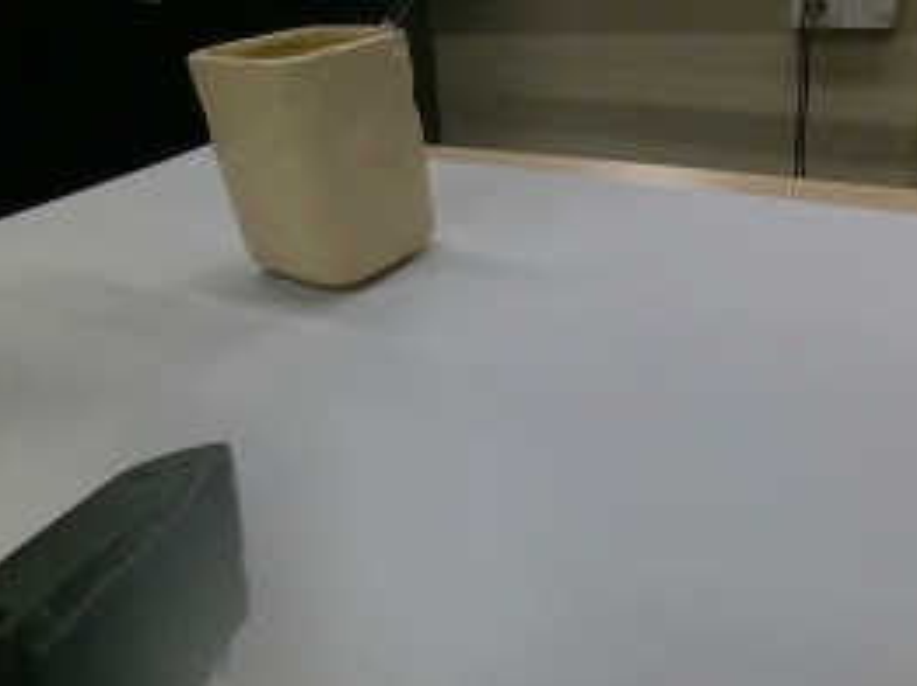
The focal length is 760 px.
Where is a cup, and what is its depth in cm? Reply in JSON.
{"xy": [306, 89], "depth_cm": 32.2}
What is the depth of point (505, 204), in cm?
46.3
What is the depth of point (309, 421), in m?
0.284
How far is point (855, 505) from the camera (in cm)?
22.2
